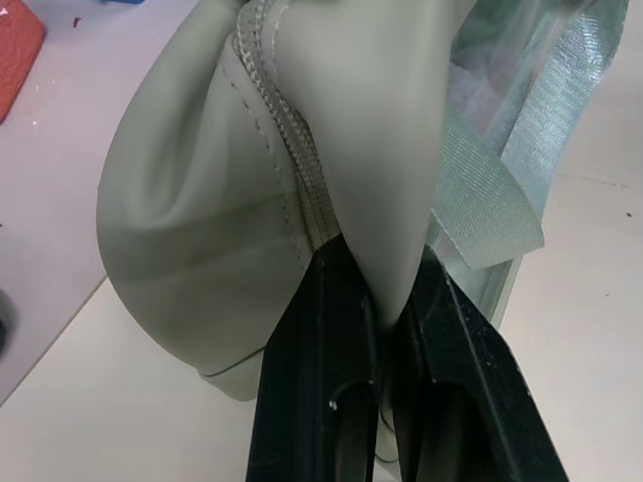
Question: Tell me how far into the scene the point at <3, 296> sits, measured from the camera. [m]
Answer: 0.279 meters.

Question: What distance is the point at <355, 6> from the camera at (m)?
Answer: 0.067 meters.

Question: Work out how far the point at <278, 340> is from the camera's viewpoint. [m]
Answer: 0.065 meters.

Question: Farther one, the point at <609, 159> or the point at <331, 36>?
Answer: The point at <609, 159>.

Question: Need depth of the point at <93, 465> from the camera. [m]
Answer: 0.215 meters.

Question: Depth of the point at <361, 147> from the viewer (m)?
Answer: 0.064 meters.

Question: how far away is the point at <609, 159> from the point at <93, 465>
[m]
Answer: 0.282 meters.

